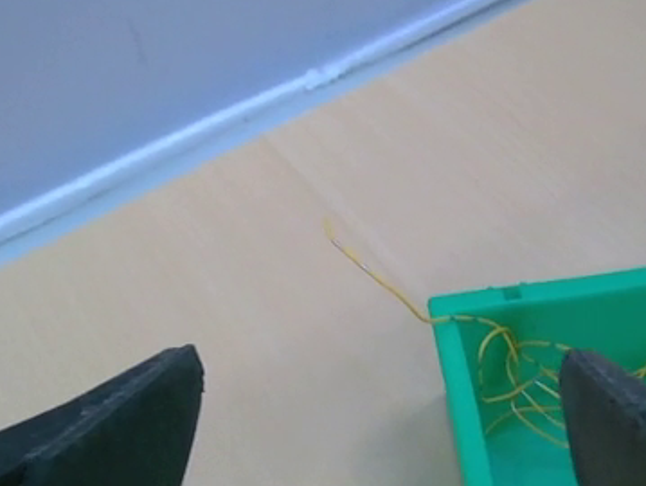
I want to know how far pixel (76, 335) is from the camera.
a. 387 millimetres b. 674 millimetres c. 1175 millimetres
a
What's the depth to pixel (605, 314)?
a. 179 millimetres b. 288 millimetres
b
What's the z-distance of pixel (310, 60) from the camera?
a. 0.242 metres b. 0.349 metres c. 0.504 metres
c
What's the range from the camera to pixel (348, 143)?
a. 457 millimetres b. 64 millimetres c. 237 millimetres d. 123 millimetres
a
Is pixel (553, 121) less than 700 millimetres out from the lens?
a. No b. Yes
b
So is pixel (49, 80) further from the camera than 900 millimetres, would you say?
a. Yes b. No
b
